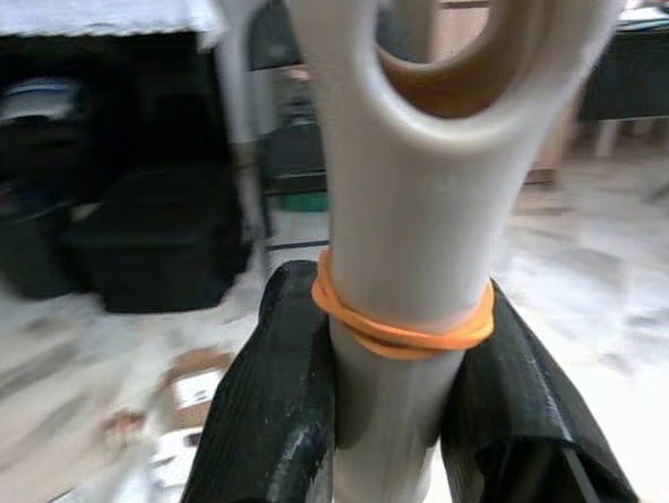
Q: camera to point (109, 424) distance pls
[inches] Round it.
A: about 38 in
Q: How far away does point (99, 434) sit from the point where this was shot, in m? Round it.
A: about 0.97 m
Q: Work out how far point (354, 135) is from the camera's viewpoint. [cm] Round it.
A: about 6 cm
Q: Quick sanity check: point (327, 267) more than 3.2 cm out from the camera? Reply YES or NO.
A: YES
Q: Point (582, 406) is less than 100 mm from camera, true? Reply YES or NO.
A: YES
